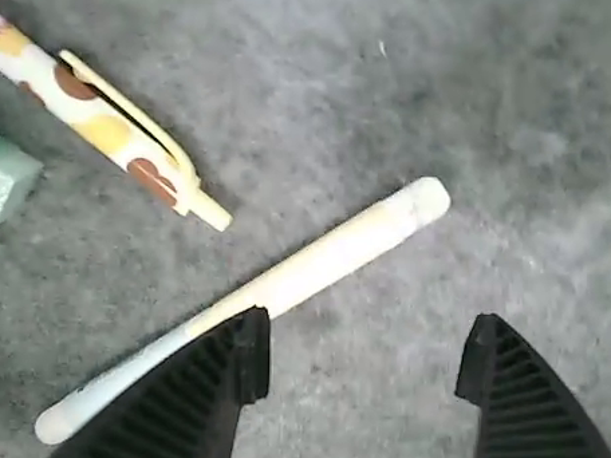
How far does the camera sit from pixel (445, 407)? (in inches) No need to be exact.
The camera is 7 in from pixel (445, 407).

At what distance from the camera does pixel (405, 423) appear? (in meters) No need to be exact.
It's roughly 0.18 m from the lens.

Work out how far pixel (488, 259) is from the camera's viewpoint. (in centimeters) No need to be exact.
About 16 cm from the camera.

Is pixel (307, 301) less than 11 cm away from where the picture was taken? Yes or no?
No.

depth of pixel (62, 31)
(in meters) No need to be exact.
0.16 m, roughly.

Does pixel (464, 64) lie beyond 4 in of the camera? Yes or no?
Yes.

